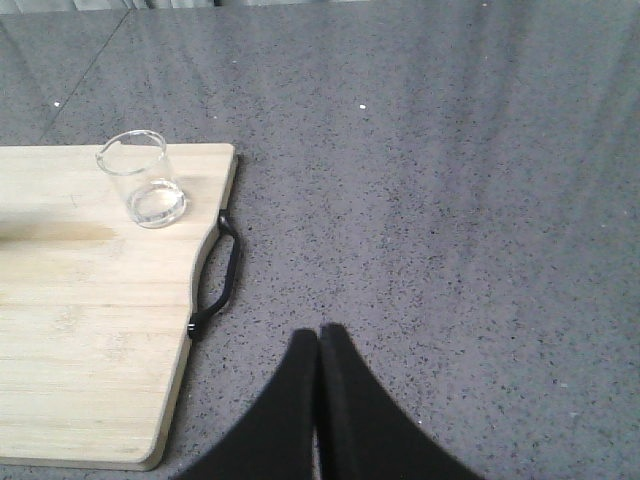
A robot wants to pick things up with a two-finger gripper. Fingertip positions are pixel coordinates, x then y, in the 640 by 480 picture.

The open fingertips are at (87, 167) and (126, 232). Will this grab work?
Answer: No

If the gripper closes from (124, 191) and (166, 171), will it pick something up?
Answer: No

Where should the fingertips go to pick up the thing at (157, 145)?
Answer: [[97, 196], [189, 163]]

